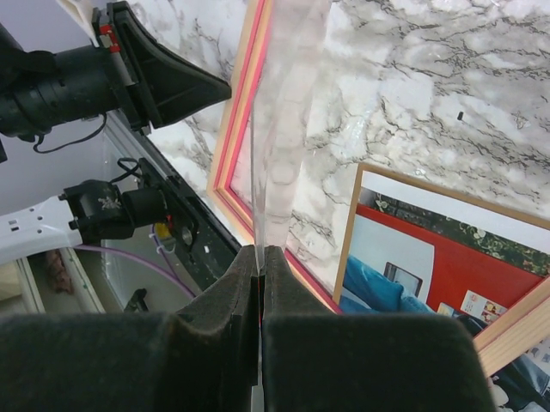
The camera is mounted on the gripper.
Tell me whether the spot at pixel [142, 290] is closer to the camera than the spot at pixel [249, 112]. Answer in JSON.

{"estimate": false}

How much is the distance from the spot at pixel [462, 17] to the spot at pixel [400, 247] in inches? A rough figure will do. Answer in JSON.

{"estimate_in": 6}

How far off is the spot at pixel [400, 247] from whoever took this picture in inches? A rough figure will do. Answer in JSON.

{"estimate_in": 11}

